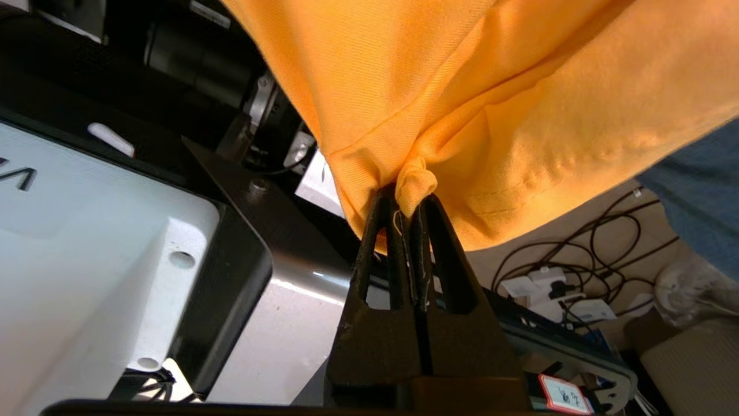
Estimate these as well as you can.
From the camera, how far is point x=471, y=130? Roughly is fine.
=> 13 centimetres or so.
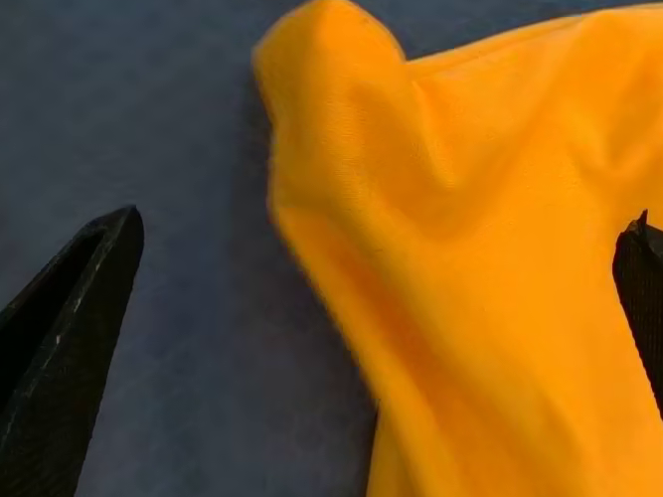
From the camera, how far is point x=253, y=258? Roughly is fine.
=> 16 centimetres or so.
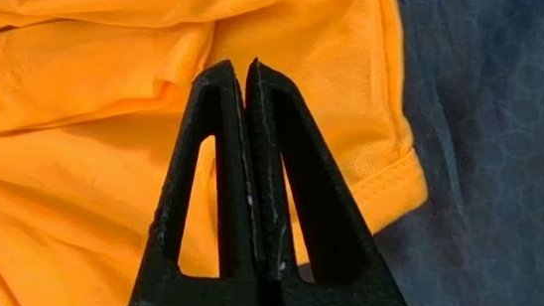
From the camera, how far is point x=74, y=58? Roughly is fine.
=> 22 centimetres or so.
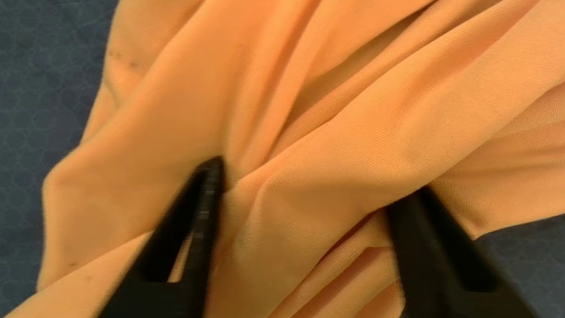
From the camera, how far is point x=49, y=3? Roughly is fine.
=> 13 centimetres or so.
